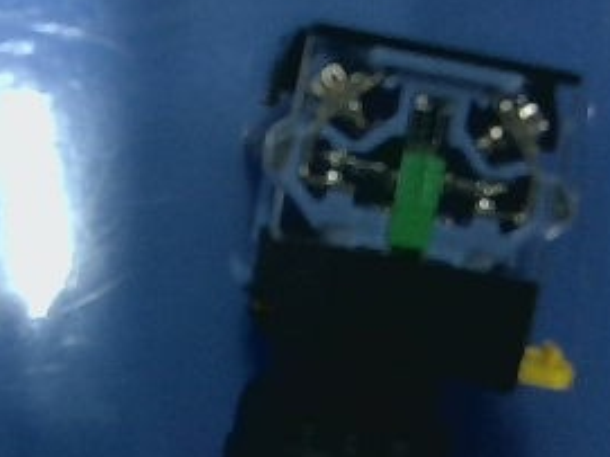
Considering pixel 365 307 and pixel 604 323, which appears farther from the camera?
pixel 604 323

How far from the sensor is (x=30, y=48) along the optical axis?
0.444 ft

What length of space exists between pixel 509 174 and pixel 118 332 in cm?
6.0

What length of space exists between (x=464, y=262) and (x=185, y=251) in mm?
44

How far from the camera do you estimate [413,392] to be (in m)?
0.120

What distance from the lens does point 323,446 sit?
0.118 m

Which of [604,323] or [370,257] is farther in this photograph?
[604,323]

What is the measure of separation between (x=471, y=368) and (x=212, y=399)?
0.045 meters

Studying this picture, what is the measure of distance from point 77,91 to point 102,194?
15mm

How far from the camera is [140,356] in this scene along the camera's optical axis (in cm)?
14.7

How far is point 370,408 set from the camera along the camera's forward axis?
11.9 centimetres

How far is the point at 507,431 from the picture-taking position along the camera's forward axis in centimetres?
15.7

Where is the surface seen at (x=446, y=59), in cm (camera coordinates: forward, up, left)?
(11.8, 1.9, -1.6)

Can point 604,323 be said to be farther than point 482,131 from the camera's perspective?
Yes

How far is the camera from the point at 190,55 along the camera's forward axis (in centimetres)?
13.9

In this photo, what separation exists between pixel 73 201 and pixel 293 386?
0.139 ft

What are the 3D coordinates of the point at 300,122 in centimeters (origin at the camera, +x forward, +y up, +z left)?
(11.7, 1.2, 0.1)

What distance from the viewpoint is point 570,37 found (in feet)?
0.477

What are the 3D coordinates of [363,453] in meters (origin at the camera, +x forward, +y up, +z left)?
(0.118, -0.025, -0.006)

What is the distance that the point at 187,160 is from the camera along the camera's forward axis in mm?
142
